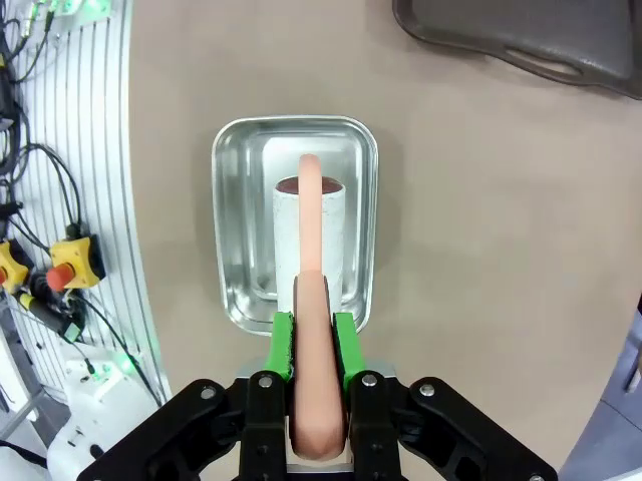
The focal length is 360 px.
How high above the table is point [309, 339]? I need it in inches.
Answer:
8.3 inches
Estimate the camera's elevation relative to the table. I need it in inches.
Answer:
12.7 inches
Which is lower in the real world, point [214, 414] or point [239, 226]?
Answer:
point [239, 226]
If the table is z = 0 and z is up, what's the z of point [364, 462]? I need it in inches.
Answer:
10.5 inches
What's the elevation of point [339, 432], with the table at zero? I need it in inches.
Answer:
9.6 inches
